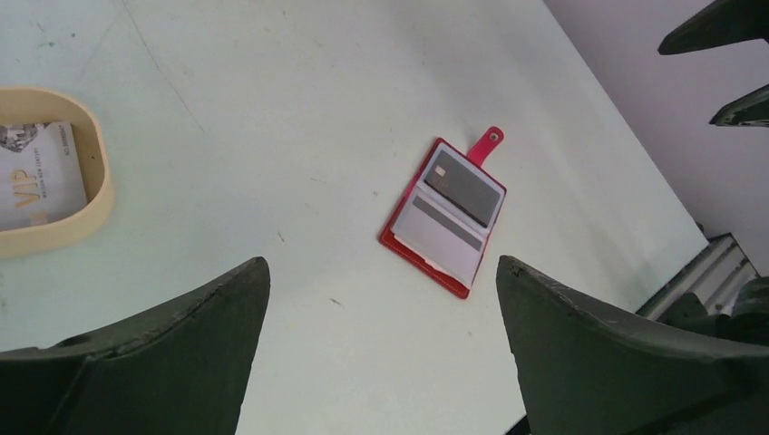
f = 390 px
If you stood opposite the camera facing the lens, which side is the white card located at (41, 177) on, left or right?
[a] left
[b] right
b
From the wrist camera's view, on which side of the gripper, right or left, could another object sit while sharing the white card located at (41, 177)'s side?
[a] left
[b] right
a
